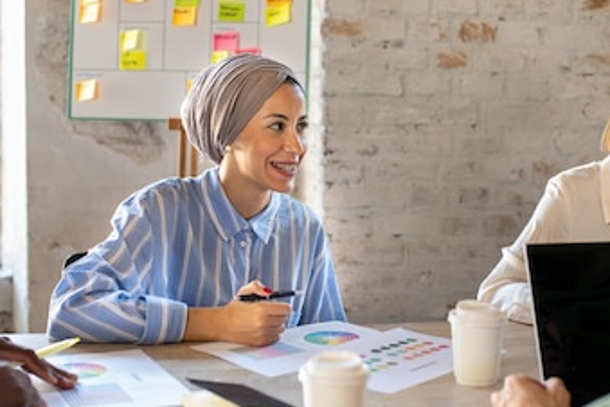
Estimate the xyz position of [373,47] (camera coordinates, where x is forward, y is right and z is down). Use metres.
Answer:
(3.62, 0.24, -0.54)

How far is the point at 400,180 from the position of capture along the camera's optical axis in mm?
3673

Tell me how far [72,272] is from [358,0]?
1729 mm

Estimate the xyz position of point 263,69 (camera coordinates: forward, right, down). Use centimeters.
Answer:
(258, -10, -33)

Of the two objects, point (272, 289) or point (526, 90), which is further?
point (526, 90)

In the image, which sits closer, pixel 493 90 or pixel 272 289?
pixel 272 289

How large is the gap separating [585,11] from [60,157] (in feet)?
6.66

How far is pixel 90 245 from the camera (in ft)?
13.5

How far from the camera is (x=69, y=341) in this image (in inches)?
79.5

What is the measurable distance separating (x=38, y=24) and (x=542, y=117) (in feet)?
6.25

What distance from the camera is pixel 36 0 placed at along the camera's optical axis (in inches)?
157

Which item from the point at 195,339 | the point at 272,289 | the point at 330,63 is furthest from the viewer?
the point at 330,63

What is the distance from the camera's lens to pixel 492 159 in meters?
3.70

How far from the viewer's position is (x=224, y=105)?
2566mm

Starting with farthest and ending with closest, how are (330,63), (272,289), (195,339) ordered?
(330,63)
(272,289)
(195,339)

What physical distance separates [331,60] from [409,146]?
40cm

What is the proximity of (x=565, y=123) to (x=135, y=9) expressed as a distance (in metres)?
1.58

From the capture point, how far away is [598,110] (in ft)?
12.3

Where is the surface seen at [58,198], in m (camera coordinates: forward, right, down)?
(4.07, -0.93, -0.02)

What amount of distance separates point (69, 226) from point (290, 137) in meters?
1.76

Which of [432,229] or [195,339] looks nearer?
[195,339]

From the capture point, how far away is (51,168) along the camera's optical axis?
4.06 meters

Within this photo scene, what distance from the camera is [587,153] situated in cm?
375
